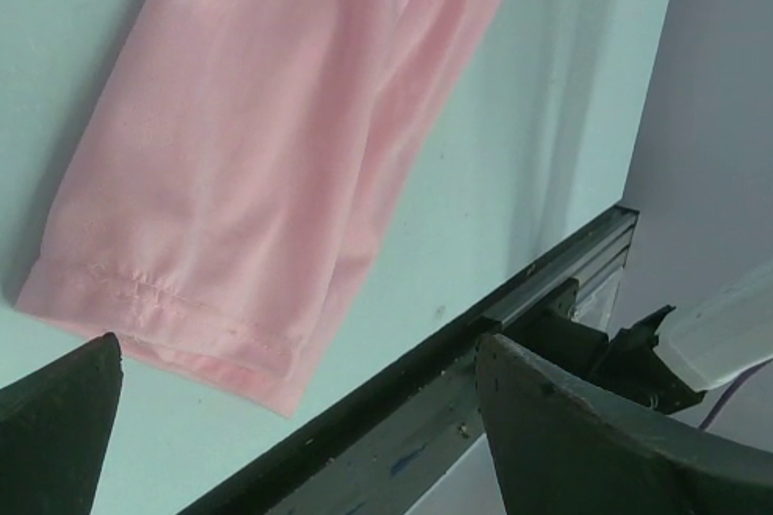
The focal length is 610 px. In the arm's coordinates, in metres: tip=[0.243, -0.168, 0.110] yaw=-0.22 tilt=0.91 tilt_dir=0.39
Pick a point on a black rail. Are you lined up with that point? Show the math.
Black rail: at (420, 398)
Where the gripper would land if lowered vertically: (104, 257)
Error right in the picture ≈ 0.246 m
Error up in the picture ≈ -0.193 m
Picture right, in the arm's axes = (cos(yaw), sin(yaw)) = (cos(-0.22), sin(-0.22)) = (0.976, -0.218)
Picture up, in the arm's axes = (-sin(yaw), cos(yaw)) = (0.218, 0.976)
Move = error right × picture right + error up × picture up = 0.246 × (0.976, -0.218) + (-0.193) × (0.218, 0.976) = (0.198, -0.242) m
New position = tip + move = (0.243, -0.168) + (0.198, -0.242) = (0.441, -0.410) m
Distance to move = √(0.198² + (-0.242)²) = 0.313 m
Lined up (within 0.02 m)? 0.313 ≥ 0.02, so no
